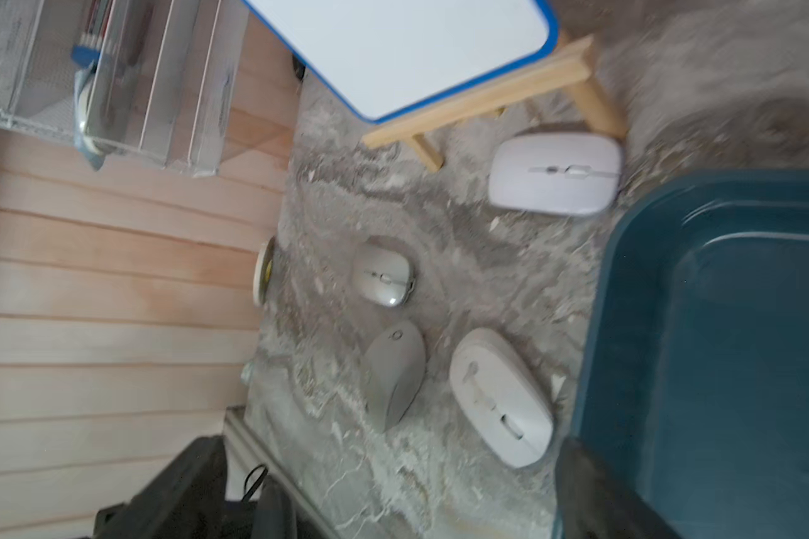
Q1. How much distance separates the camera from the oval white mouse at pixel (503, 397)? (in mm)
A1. The depth is 315 mm.

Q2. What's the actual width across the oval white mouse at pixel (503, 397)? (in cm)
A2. Maybe 6.3 cm.

